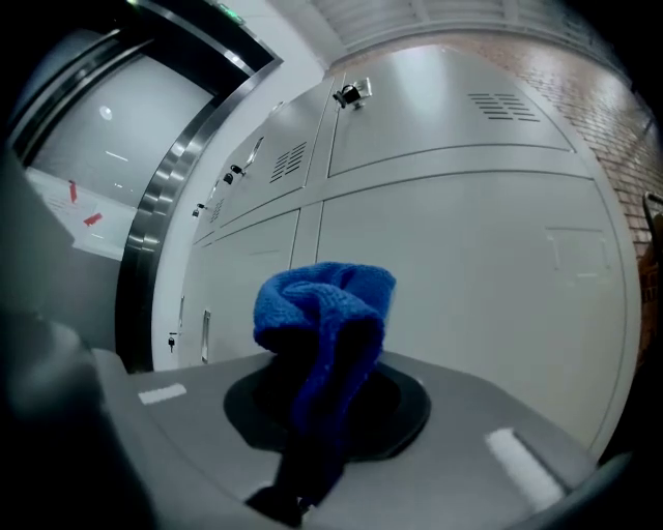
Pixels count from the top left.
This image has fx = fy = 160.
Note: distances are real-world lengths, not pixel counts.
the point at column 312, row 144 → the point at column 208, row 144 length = 30.0 in
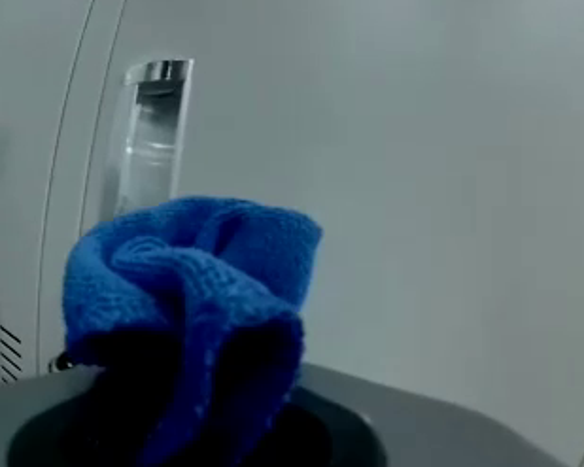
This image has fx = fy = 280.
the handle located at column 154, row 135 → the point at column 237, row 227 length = 2.4 in
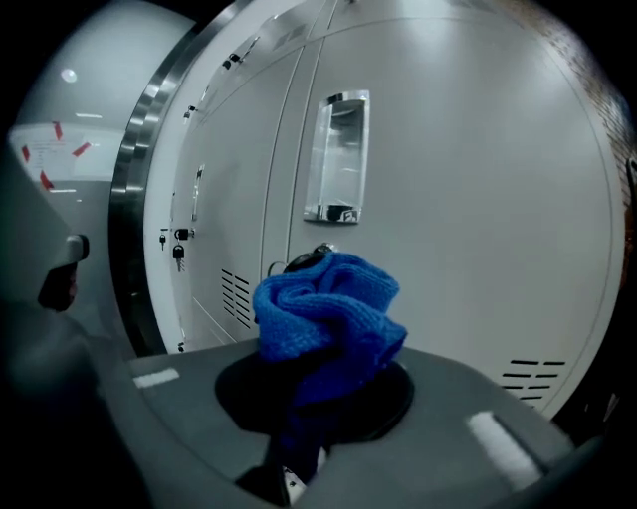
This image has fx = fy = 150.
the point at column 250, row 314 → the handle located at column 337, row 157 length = 6.8 in
